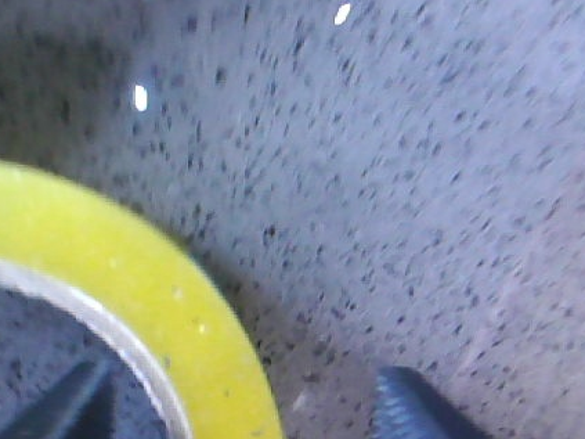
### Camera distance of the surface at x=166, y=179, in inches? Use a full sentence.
The surface at x=166, y=179 lies at roughly 6.4 inches from the camera.

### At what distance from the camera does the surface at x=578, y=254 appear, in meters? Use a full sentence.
Seen from the camera, the surface at x=578, y=254 lies at a depth of 0.183 meters.

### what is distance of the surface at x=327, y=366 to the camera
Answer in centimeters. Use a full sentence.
The camera is separated from the surface at x=327, y=366 by 17.2 centimeters.

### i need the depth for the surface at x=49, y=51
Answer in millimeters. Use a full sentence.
The surface at x=49, y=51 lies at roughly 157 millimeters from the camera.

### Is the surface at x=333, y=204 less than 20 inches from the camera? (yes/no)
Yes.

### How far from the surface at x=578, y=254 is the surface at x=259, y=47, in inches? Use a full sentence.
Taking depth into account, the surface at x=259, y=47 and the surface at x=578, y=254 are 3.8 inches apart.

